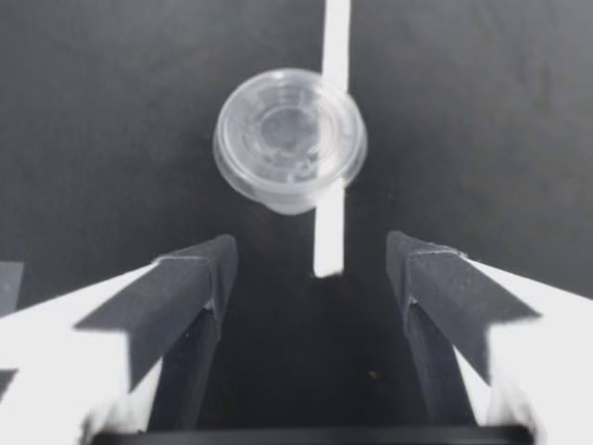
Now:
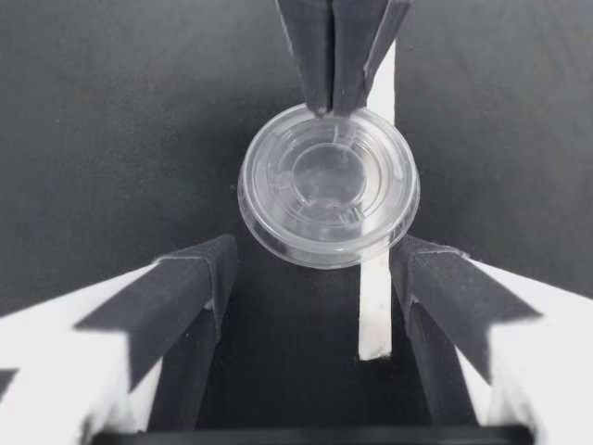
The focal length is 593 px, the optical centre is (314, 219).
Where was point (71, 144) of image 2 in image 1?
[67, 102]
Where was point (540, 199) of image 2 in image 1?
[471, 151]
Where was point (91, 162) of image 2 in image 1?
[84, 118]
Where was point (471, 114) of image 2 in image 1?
[415, 79]
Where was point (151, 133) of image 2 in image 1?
[137, 94]
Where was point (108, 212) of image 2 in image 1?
[100, 160]
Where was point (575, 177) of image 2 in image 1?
[502, 133]
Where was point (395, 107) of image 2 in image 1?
[349, 72]
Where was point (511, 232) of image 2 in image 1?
[445, 178]
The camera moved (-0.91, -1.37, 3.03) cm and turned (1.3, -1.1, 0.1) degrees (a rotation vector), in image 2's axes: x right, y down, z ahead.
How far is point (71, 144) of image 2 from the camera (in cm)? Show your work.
Same point in image 1: (67, 102)
Lens distortion: small
Corrected for the turn = (67, 102) rotated by (-1.3, 1.1, -0.1) degrees = (81, 117)
Disparity in y = 117 - 144 = -27 px
Pixels from centre = 117 - 219 = -102 px
Depth = (focal length · move down - pixels from centre · move ahead) / disparity = (593 · (-1.37) - (-102) · 3.03) / (-27) = (-812.41 - (-309.06)) / (-27) = -503.35 / (-27) = 18.6 cm
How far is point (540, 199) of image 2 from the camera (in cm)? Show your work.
Same point in image 1: (471, 151)
Lens distortion: small
Corrected for the turn = (471, 151) rotated by (-1.3, 1.1, -0.1) degrees = (483, 164)
Disparity in x = 483 - 540 = -57 px
Pixels from centre = 483 - 314 = 169 px
Depth = (focal length · move right - pixels from centre · move ahead) / disparity = (593 · (-0.91) - 169 · 3.03) / (-57) = (-539.63 - 512.07) / (-57) = -1051.7 / (-57) = 18.5 cm
